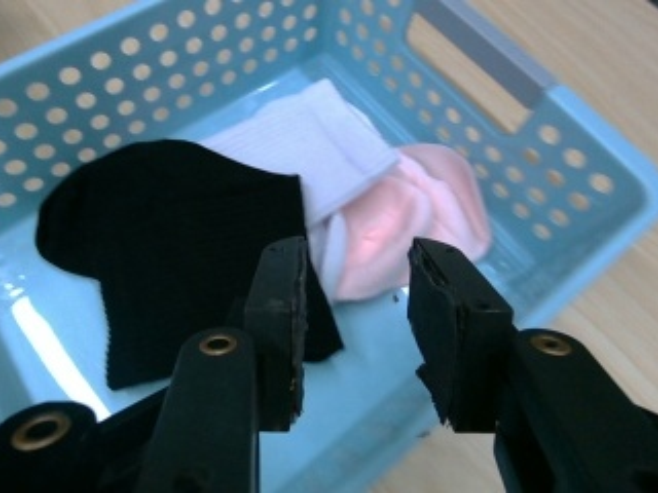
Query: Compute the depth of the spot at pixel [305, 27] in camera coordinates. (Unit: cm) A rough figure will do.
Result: 27cm
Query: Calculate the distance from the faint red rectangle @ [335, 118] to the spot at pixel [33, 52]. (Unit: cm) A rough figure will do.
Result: Not found
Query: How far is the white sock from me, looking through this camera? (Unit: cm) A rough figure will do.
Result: 23cm
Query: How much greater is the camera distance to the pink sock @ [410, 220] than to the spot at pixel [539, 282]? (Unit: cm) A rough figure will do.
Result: 4cm
